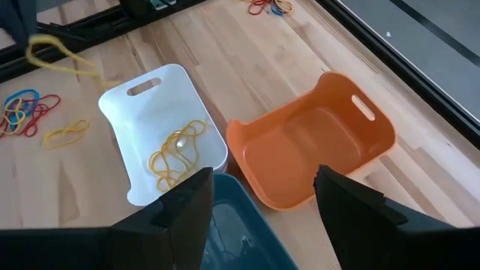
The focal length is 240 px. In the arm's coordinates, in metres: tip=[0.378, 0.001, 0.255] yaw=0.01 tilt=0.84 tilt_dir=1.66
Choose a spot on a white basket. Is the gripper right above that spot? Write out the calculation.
White basket: at (145, 115)
Going straight down, the gripper lands at: (269, 228)
Error right in the image: about -0.211 m
Error up in the image: about 0.194 m
Image right, in the arm's axes = (cos(yaw), sin(yaw)) = (cos(0.01), sin(0.01)) = (1.000, 0.010)
Image up, in the arm's axes = (-sin(yaw), cos(yaw)) = (-0.010, 1.000)
Move = error right * image right + error up * image up = -0.211 * (1.000, 0.010) + 0.194 * (-0.010, 1.000) = (-0.213, 0.192) m
Goal = tip + move = (0.378, 0.001) + (-0.213, 0.192) = (0.165, 0.193) m
Distance to move = sqrt((-0.213)^2 + 0.192^2) = 0.287 m
Lined up (within 0.02 m)? 0.287 >= 0.02, so no
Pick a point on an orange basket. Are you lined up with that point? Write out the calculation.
Orange basket: at (331, 130)
Going straight down, the gripper lands at: (269, 228)
Error right in the image: about 0.109 m
Error up in the image: about 0.160 m
Image right, in the arm's axes = (cos(yaw), sin(yaw)) = (cos(0.01), sin(0.01)) = (1.000, 0.010)
Image up, in the arm's axes = (-sin(yaw), cos(yaw)) = (-0.010, 1.000)
Move = error right * image right + error up * image up = 0.109 * (1.000, 0.010) + 0.160 * (-0.010, 1.000) = (0.107, 0.161) m
Goal = tip + move = (0.378, 0.001) + (0.107, 0.161) = (0.485, 0.162) m
Distance to move = sqrt(0.107^2 + 0.161^2) = 0.193 m
Lined up (within 0.02 m)? 0.193 >= 0.02, so no
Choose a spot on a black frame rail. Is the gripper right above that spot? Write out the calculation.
Black frame rail: at (427, 90)
Going straight down, the gripper lands at: (269, 228)
Error right in the image: about 0.279 m
Error up in the image: about 0.225 m
Image right, in the arm's axes = (cos(yaw), sin(yaw)) = (cos(0.01), sin(0.01)) = (1.000, 0.010)
Image up, in the arm's axes = (-sin(yaw), cos(yaw)) = (-0.010, 1.000)
Move = error right * image right + error up * image up = 0.279 * (1.000, 0.010) + 0.225 * (-0.010, 1.000) = (0.277, 0.228) m
Goal = tip + move = (0.378, 0.001) + (0.277, 0.228) = (0.655, 0.229) m
Distance to move = sqrt(0.277^2 + 0.228^2) = 0.359 m
Lined up (within 0.02 m)? 0.359 >= 0.02, so no
